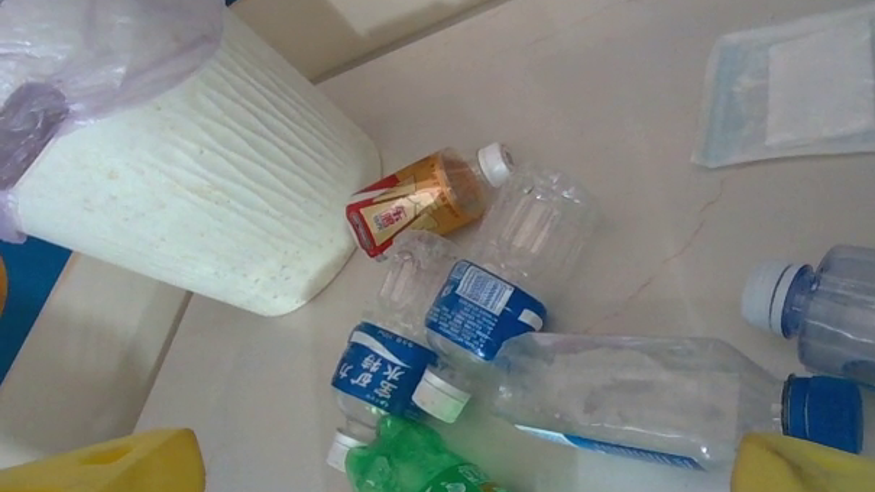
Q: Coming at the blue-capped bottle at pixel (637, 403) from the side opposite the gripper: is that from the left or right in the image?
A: right
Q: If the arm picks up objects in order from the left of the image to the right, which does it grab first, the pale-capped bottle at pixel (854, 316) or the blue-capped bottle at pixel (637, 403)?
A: the blue-capped bottle
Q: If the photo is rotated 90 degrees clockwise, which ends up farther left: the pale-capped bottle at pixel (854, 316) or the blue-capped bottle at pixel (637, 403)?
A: the blue-capped bottle
